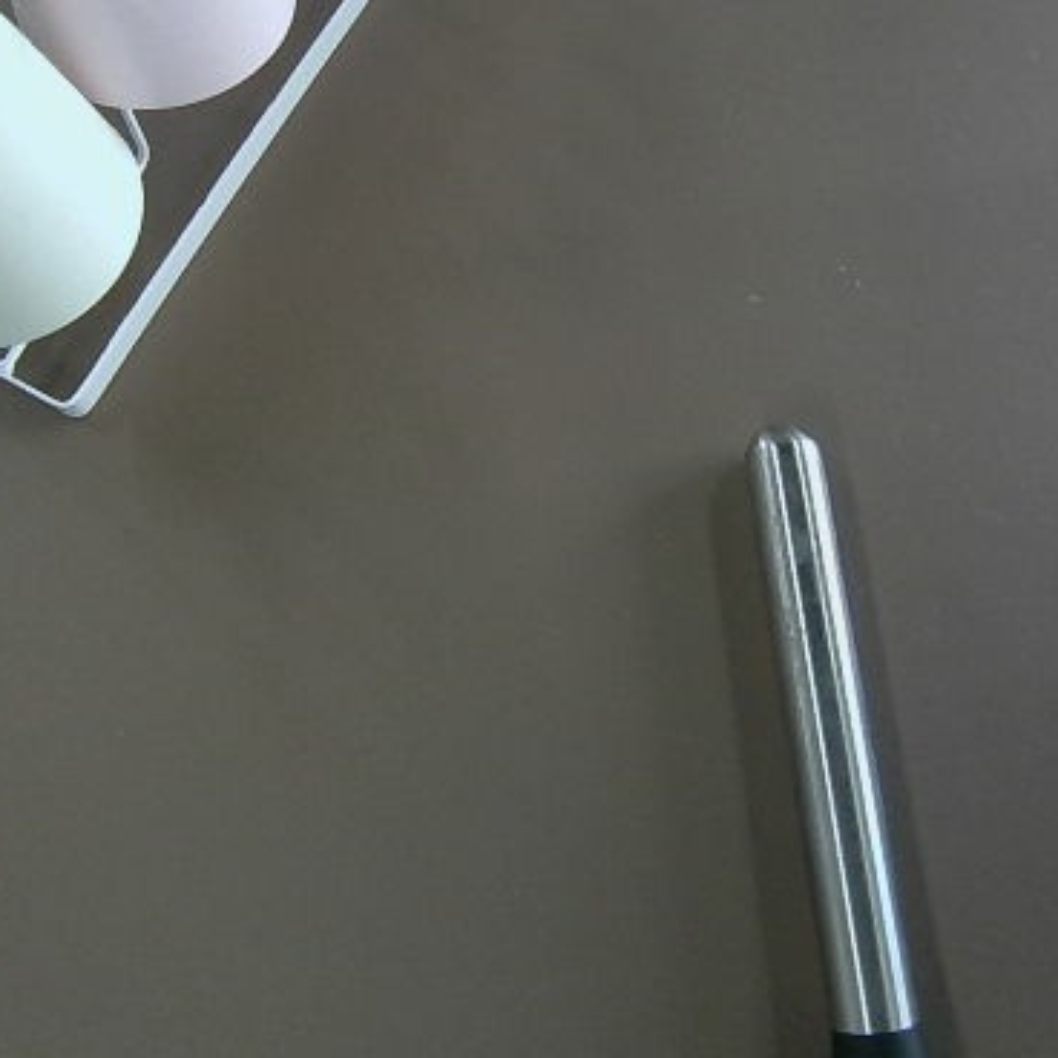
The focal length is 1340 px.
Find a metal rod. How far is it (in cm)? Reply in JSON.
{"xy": [843, 820], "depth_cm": 38.3}
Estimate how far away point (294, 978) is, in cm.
38.2
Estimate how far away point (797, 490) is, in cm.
40.9
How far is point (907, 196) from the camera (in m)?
0.46
